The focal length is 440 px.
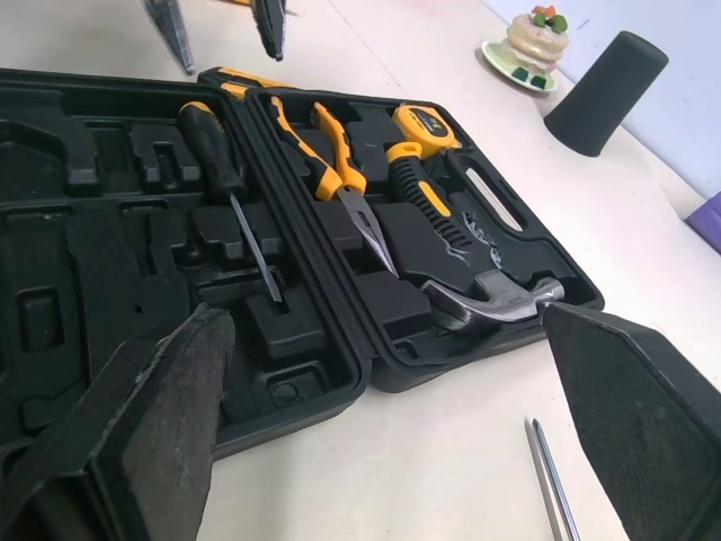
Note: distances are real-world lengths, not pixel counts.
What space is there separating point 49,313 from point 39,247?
0.035 m

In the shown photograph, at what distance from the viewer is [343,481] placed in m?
0.186

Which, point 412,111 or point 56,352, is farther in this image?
point 412,111

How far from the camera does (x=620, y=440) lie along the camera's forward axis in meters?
0.073

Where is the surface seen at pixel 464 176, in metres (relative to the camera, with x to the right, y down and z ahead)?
(0.078, -0.073, 0.327)

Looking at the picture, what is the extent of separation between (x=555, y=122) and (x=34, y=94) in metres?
0.501

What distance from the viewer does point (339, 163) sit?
28.7cm

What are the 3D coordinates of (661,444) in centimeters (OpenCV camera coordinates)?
(4.4, 2.5, 6.3)

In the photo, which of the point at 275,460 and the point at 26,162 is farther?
the point at 26,162

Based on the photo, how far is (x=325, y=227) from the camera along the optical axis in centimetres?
24.1

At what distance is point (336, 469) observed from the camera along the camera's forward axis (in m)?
0.188

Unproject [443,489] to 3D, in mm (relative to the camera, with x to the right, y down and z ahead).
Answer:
(38, 97, 199)

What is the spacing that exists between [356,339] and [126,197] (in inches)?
5.57

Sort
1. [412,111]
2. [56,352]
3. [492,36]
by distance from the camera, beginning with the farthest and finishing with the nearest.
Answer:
1. [492,36]
2. [412,111]
3. [56,352]

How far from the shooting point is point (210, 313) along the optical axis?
0.294ft

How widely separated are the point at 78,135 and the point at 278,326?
15.1 centimetres

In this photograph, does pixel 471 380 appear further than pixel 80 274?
Yes

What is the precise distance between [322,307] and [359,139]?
15.2cm

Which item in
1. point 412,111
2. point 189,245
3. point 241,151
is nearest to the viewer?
point 189,245

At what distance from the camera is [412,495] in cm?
19.3

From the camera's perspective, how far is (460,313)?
24.4cm

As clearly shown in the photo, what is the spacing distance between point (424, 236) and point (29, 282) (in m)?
0.199

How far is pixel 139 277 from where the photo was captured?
0.630 ft
